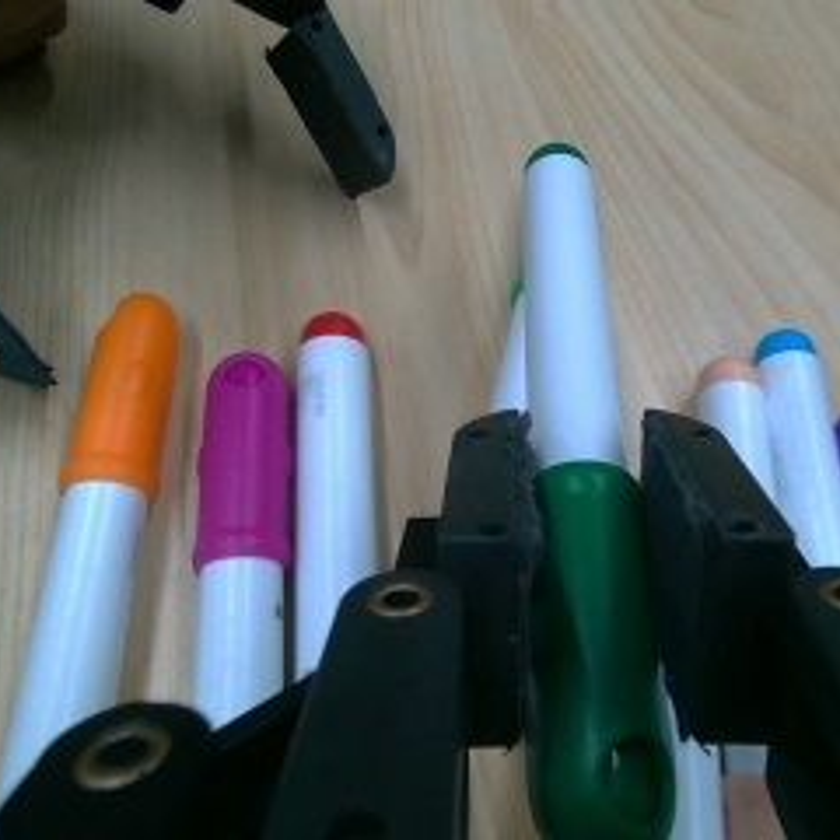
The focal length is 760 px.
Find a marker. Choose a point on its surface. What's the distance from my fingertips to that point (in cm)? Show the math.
Where the fingertips would meet: at (580, 465), depth: about 11.2 cm
Marker: at (110, 467), depth: about 14.0 cm
Forward = object depth - fingertip depth = 14.0 - 11.2 = 2.8 cm
Right of the fingertips: about -8.5 cm
Down from the fingertips: about 0.2 cm
Total distance = sqrt(forward^2 + right^2 + down^2) = sqrt(2.8^2 + (-8.5)^2 + 0.2^2) = 9.0 cm
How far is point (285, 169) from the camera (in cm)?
20.6
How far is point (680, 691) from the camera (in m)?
0.082
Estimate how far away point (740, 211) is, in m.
0.219
